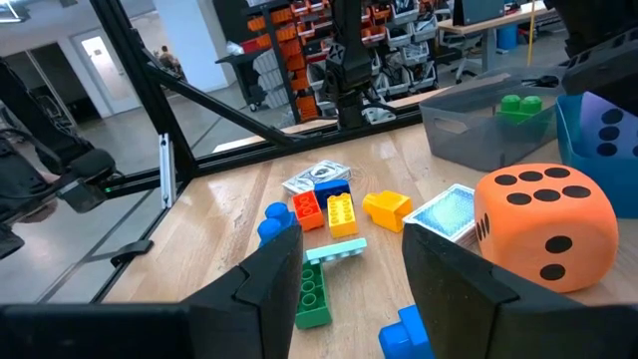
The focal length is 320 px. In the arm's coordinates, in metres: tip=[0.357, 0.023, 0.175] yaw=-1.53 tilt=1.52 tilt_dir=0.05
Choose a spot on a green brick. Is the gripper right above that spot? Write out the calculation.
Green brick: pixel (313, 317)
Spot straight below the gripper: below the image
Gap right in the image ≈ -0.058 m
Gap up in the image ≈ 0.113 m
Image right, in the arm's axes = (cos(yaw), sin(yaw)) = (cos(-1.53), sin(-1.53)) = (0.041, -0.999)
Image up, in the arm's axes = (-sin(yaw), cos(yaw)) = (0.999, 0.041)
Move = gap right × image right + gap up × image up = -0.058 × (0.041, -0.999) + 0.113 × (0.999, 0.041) = (0.111, 0.063) m
New position = tip + move = (0.357, 0.023) + (0.111, 0.063) = (0.468, 0.086) m
Distance to move = √(0.111² + 0.063²) = 0.128 m
Lined up (within 0.02 m)? 0.128 ≥ 0.02, so no
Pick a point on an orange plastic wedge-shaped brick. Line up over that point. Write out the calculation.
Orange plastic wedge-shaped brick: pixel (386, 204)
Spot straight below the gripper: below the image
Gap right in the image ≈ 0.033 m
Gap up in the image ≈ 0.236 m
Image right, in the arm's axes = (cos(yaw), sin(yaw)) = (cos(-1.53), sin(-1.53)) = (0.041, -0.999)
Image up, in the arm's axes = (-sin(yaw), cos(yaw)) = (0.999, 0.041)
Move = gap right × image right + gap up × image up = 0.033 × (0.041, -0.999) + 0.236 × (0.999, 0.041) = (0.237, -0.023) m
New position = tip + move = (0.357, 0.023) + (0.237, -0.023) = (0.594, 0.000) m
Distance to move = √(0.237² + (-0.023)²) = 0.238 m
Already lined up (within 0.02 m)? 0.238 ≥ 0.02, so no
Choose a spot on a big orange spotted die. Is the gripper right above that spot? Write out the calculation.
Big orange spotted die: pixel (543, 210)
Spot straight below the gripper: below the image
Gap right in the image ≈ 0.130 m
Gap up in the image ≈ 0.108 m
Image right, in the arm's axes = (cos(yaw), sin(yaw)) = (cos(-1.53), sin(-1.53)) = (0.041, -0.999)
Image up, in the arm's axes = (-sin(yaw), cos(yaw)) = (0.999, 0.041)
Move = gap right × image right + gap up × image up = 0.130 × (0.041, -0.999) + 0.108 × (0.999, 0.041) = (0.113, -0.125) m
New position = tip + move = (0.357, 0.023) + (0.113, -0.125) = (0.470, -0.102) m
Distance to move = √(0.113² + (-0.125)²) = 0.169 m
Lined up (within 0.02 m)? 0.169 ≥ 0.02, so no
